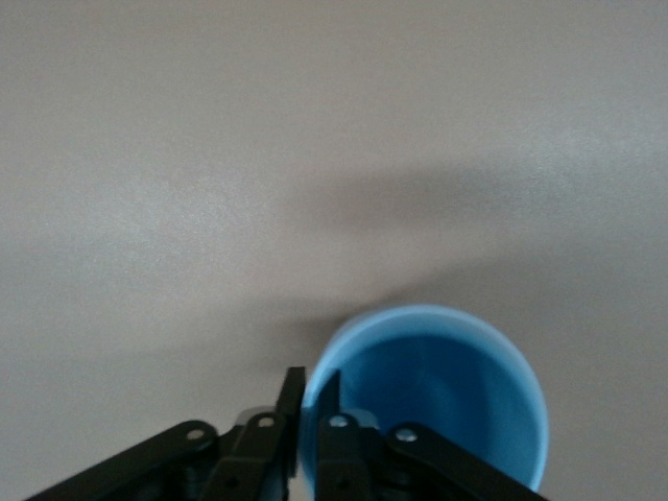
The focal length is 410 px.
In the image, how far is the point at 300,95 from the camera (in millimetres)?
206

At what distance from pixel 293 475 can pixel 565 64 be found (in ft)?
0.75

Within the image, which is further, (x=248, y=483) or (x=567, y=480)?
(x=567, y=480)

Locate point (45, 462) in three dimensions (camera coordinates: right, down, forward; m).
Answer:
(-0.160, 0.114, 0.220)

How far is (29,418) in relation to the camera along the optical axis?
0.713 ft

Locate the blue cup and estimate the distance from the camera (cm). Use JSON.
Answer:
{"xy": [444, 402], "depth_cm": 19.2}

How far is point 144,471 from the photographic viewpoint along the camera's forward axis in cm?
9.8

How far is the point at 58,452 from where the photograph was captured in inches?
8.64

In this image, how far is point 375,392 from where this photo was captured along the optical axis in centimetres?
20.7

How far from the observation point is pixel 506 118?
21.0cm

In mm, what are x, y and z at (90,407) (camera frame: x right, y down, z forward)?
(-134, 83, 218)

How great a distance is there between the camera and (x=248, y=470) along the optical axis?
0.304 feet

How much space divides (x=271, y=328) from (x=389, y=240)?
78mm

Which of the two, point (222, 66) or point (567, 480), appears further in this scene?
point (567, 480)

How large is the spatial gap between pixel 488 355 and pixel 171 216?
16.8 cm

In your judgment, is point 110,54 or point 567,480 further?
point 567,480

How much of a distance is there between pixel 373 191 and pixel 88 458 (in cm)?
21.3

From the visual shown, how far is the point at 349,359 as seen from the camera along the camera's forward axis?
0.669 feet
